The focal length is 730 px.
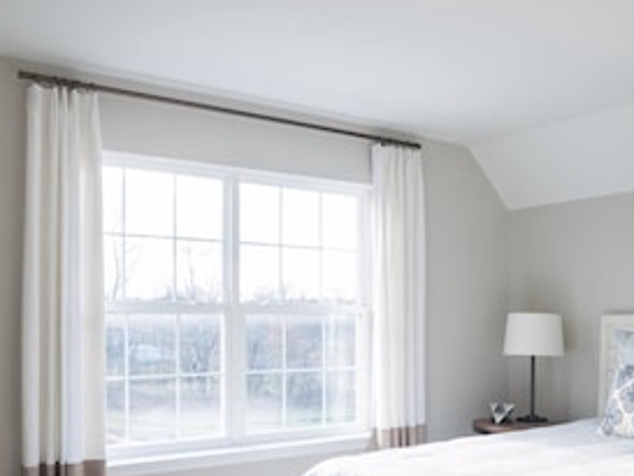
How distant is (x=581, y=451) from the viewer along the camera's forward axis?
3109 millimetres

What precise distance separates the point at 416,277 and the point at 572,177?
3.91ft

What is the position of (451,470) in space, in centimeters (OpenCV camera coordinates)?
(53, 91, 275)

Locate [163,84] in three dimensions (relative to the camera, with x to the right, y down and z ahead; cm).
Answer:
(-75, -75, 389)

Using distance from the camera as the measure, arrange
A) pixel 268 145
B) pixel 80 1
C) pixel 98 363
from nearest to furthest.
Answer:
pixel 80 1 < pixel 98 363 < pixel 268 145

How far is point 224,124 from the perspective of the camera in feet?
13.3

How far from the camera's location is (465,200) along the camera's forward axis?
16.4ft

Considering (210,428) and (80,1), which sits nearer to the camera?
(80,1)

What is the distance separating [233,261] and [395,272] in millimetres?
1004

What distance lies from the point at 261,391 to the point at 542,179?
2.30m

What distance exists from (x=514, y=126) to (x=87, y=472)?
311 centimetres

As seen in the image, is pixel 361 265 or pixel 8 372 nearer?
pixel 8 372

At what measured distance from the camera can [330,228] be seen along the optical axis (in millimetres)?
4476

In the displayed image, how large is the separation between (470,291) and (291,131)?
1648 millimetres

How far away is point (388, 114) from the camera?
4.33m

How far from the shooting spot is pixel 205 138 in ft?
13.1

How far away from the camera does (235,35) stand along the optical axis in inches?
127

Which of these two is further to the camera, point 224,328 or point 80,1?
point 224,328

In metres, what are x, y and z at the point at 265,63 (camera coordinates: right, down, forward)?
(-0.22, -0.79, 3.54)

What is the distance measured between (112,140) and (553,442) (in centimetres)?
260

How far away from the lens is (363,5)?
2862 millimetres

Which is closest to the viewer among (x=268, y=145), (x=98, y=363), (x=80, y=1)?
(x=80, y=1)

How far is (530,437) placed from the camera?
354cm
